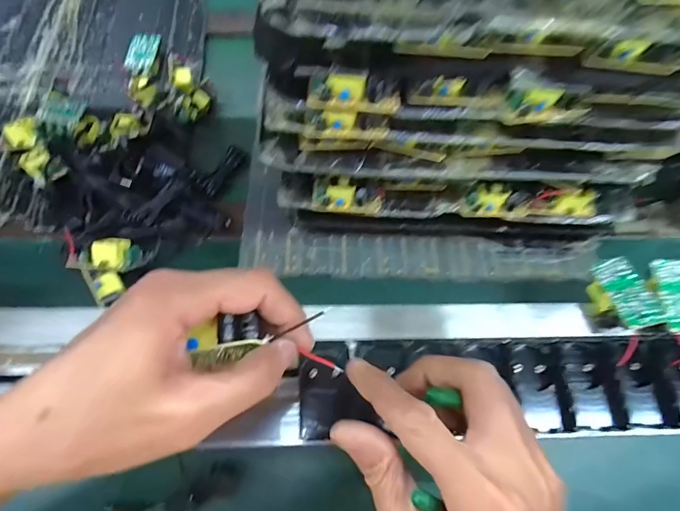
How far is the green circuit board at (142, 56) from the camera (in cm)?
51.2
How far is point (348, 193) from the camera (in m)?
0.352
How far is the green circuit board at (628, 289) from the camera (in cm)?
32.9
